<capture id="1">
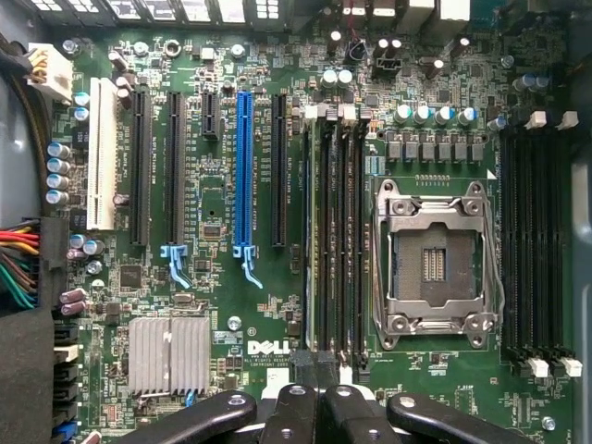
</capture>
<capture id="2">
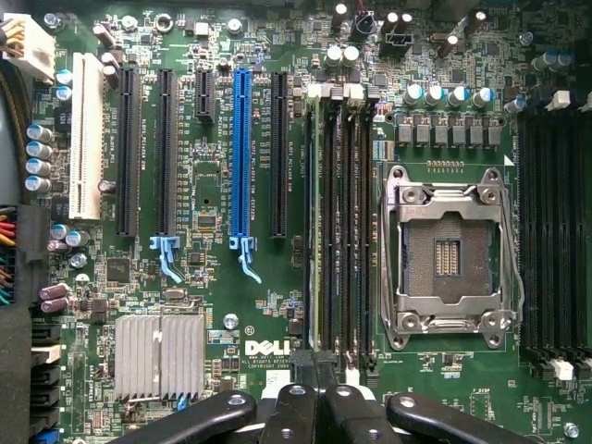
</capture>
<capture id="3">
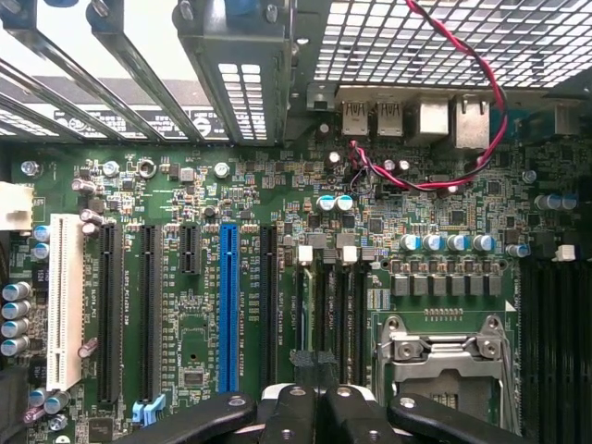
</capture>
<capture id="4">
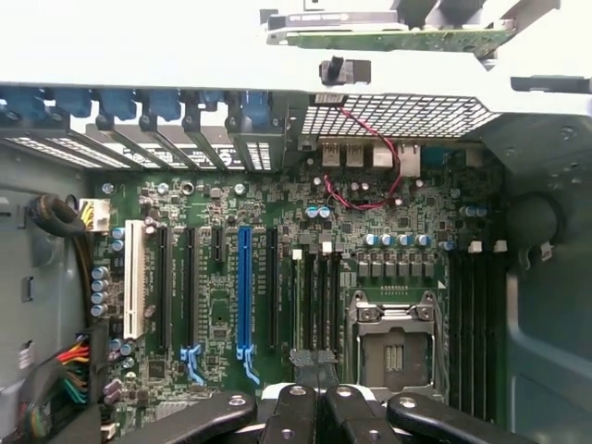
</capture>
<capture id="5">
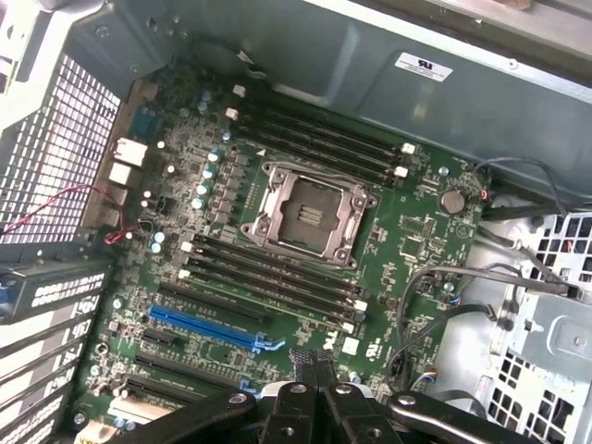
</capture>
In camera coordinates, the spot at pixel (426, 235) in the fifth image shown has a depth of 31.8 centimeters.
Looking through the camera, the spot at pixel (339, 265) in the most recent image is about 31.1 centimeters away.
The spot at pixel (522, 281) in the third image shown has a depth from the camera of 20.2 centimeters.
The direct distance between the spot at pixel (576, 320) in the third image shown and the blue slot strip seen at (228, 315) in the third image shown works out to 19.3 centimeters.
